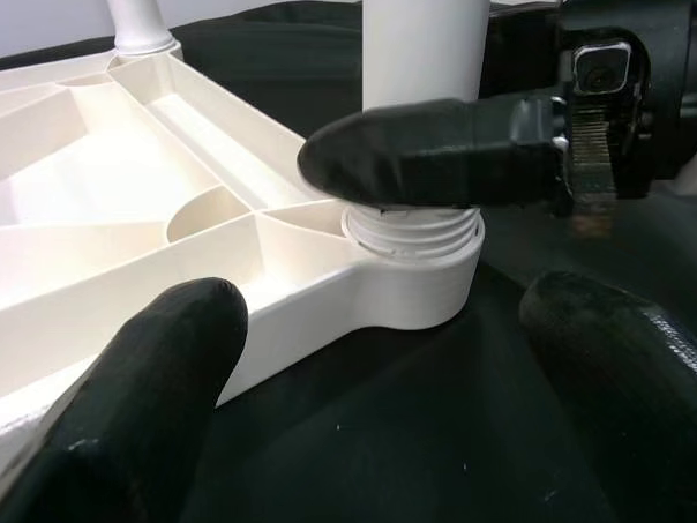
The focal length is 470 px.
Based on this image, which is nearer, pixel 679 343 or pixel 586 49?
pixel 679 343

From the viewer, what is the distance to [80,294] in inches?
5.81

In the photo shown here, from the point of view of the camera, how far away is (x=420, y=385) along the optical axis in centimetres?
15.5

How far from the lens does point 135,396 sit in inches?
2.39

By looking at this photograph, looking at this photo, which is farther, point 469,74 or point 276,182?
point 276,182

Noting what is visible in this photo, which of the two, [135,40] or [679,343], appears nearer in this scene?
[679,343]

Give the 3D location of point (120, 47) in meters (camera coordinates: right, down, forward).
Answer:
(-0.180, -0.169, 0.370)

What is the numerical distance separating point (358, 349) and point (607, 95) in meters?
0.108

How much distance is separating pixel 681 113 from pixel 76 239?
20.3 centimetres

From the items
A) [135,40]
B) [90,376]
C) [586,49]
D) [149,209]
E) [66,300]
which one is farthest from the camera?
[135,40]

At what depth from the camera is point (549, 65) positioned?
0.118 metres

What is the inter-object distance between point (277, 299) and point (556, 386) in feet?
0.266

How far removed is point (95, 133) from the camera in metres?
0.307

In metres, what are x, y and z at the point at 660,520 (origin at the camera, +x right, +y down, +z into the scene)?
(0.041, 0.034, 0.062)

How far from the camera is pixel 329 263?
0.165 metres

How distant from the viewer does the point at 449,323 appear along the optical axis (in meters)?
0.176

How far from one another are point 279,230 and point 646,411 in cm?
13.0

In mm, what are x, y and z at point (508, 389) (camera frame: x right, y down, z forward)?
(52, 42, 152)

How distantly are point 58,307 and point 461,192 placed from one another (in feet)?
0.414

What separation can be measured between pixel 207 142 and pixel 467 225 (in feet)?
0.657

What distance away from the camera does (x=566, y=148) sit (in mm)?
99

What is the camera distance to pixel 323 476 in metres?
0.131

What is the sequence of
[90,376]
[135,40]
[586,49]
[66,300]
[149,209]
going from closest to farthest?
[90,376]
[586,49]
[66,300]
[149,209]
[135,40]
